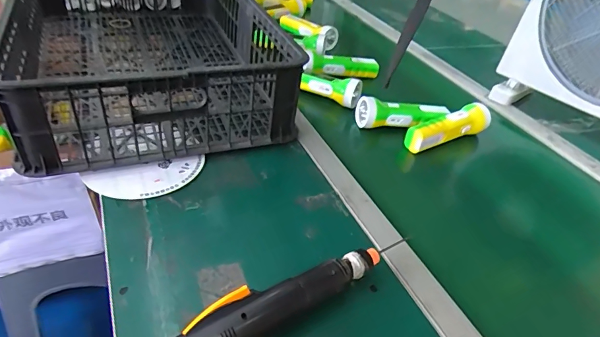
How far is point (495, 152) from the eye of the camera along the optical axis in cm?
91.7

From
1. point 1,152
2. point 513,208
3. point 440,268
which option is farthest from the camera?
point 440,268

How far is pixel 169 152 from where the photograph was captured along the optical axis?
1.890 ft

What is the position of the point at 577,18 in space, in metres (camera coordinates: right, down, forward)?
(0.508, -0.274, 0.762)

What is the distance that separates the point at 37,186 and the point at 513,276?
3.331 feet

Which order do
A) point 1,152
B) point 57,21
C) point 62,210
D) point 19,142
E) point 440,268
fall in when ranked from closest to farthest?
point 19,142, point 1,152, point 62,210, point 57,21, point 440,268

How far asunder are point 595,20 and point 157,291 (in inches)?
33.31

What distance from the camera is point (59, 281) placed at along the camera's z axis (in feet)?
2.439

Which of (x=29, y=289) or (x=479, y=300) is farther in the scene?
(x=479, y=300)

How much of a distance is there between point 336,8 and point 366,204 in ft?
3.389

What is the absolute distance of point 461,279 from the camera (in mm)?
1048

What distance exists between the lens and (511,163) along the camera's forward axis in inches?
36.23

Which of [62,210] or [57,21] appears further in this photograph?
[57,21]

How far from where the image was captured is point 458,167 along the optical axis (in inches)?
37.94

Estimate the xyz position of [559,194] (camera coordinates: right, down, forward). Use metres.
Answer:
(0.562, 0.057, 0.902)

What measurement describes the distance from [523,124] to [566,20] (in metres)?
0.204

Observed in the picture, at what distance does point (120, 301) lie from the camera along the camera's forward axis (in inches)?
15.89

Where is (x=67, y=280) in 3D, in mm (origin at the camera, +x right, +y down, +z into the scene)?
(-436, 210, 750)

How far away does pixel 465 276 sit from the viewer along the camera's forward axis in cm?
104.3

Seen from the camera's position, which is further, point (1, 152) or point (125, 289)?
point (1, 152)

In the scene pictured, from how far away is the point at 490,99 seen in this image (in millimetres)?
883

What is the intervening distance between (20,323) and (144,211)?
532 mm

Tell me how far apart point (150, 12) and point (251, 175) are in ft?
1.994
